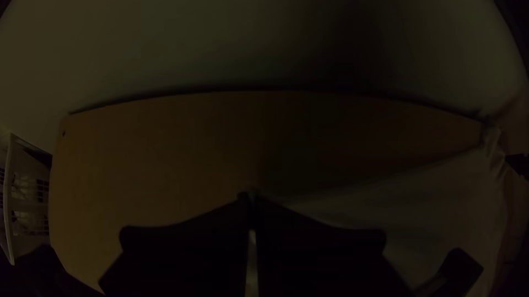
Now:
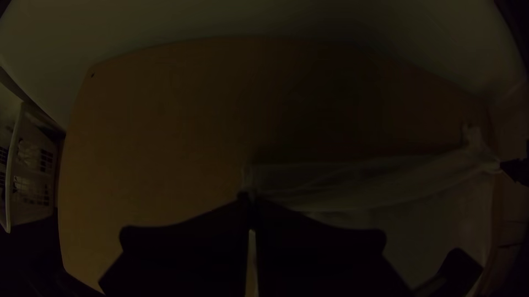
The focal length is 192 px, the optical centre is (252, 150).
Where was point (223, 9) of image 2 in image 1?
[218, 45]
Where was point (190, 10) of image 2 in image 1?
[165, 49]
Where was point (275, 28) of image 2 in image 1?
[298, 71]
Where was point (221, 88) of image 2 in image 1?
[220, 192]
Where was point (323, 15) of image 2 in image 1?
[370, 55]
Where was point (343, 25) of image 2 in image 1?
[391, 67]
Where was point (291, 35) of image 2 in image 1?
[320, 81]
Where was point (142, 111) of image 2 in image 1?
[120, 211]
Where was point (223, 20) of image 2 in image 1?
[219, 61]
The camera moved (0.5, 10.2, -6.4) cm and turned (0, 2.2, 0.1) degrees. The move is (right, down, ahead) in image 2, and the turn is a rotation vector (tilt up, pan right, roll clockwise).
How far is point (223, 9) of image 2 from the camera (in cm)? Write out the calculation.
Same point in image 1: (218, 45)
Lens distortion: too large to triangulate
Depth by eye ≈ 19.8 cm
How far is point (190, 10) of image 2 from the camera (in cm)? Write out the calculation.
Same point in image 1: (165, 49)
Lens distortion: too large to triangulate
Depth by eye ≈ 19.1 cm
